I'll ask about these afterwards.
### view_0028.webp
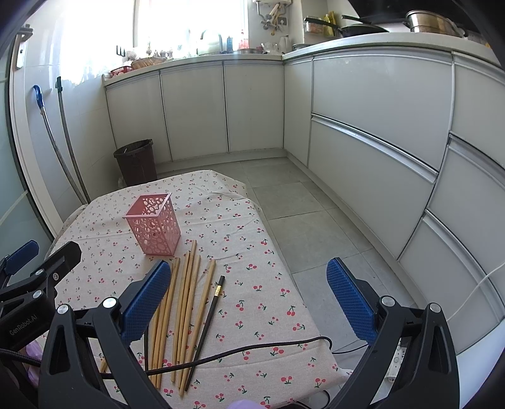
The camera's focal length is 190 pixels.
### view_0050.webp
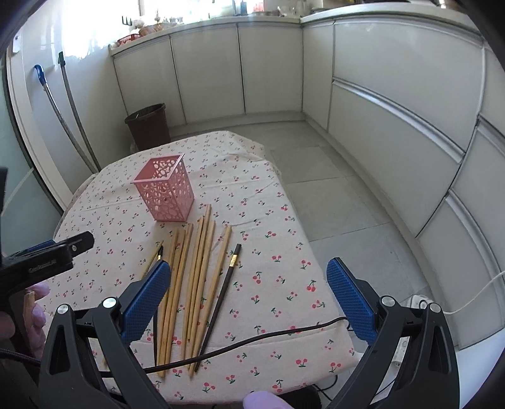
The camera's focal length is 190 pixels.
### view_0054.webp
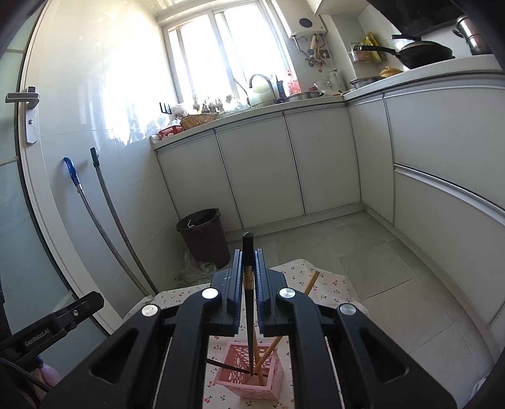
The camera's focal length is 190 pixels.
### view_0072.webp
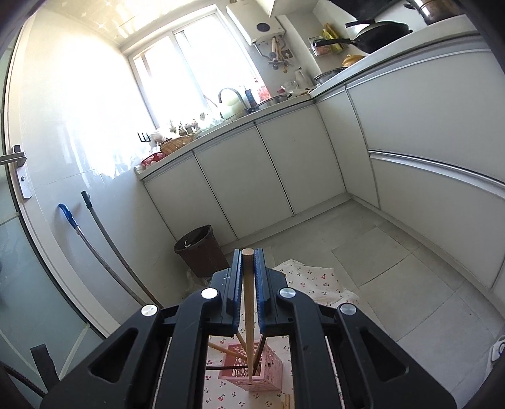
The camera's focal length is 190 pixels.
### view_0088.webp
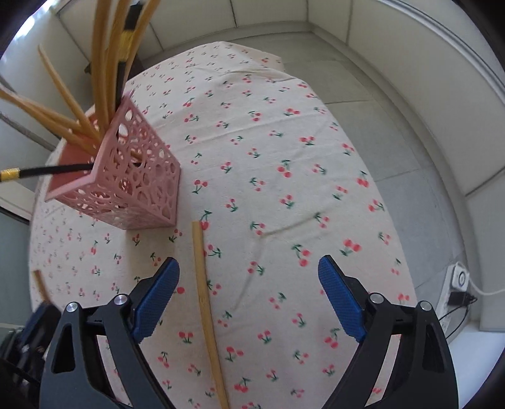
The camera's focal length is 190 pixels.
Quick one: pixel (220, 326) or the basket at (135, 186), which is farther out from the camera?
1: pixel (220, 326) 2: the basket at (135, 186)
1
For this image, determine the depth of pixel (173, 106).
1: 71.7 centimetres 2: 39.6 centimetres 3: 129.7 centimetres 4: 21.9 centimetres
4
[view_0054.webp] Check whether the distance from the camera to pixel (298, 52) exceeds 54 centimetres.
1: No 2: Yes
2
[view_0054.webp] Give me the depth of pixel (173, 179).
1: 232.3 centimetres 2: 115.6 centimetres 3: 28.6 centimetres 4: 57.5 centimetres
2
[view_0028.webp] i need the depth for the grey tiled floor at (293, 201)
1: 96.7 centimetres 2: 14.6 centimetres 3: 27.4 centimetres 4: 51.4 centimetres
1
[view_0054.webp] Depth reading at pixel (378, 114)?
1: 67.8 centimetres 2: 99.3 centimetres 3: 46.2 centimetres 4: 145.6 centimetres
1
